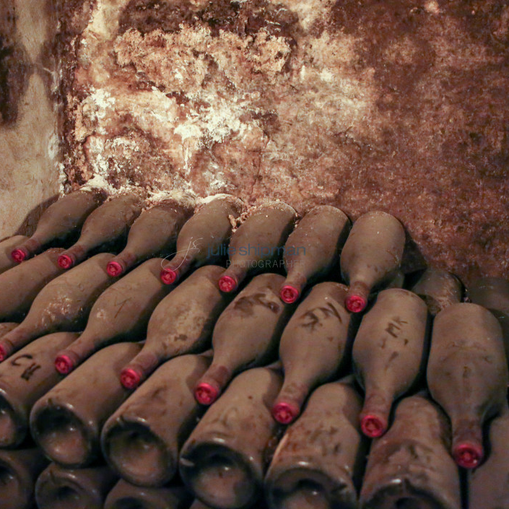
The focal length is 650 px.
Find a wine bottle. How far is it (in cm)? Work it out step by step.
Location: (468, 375)
Edges: (464, 303), (471, 467)
Span in pixels = sqrt((471 - 464)^2 + (467 - 303)^2) = 164 px
Actual span: about 17.0 cm
Depth = focal length * actual span / span in pixels = 650 * 17.0 / 164 = 67.4 cm
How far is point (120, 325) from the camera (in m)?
0.813
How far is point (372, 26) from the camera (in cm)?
91.9
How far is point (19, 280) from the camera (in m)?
0.899
